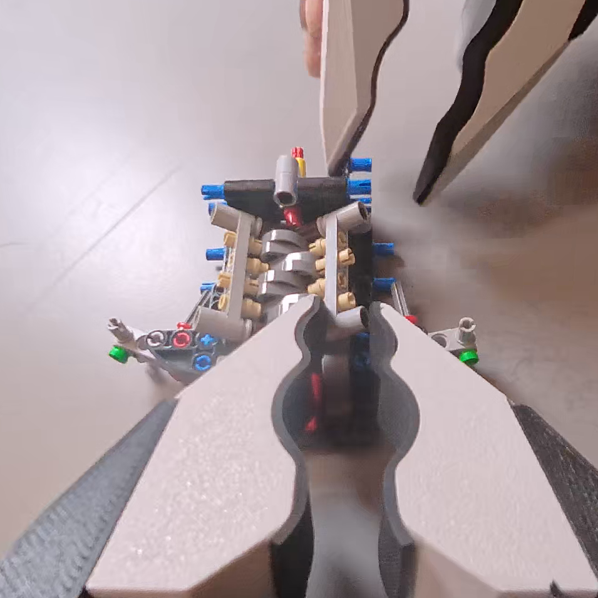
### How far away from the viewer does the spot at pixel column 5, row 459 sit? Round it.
7 in

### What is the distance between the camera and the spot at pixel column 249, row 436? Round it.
3 in

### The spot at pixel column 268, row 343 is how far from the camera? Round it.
4 in

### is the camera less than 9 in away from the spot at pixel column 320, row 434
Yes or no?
Yes

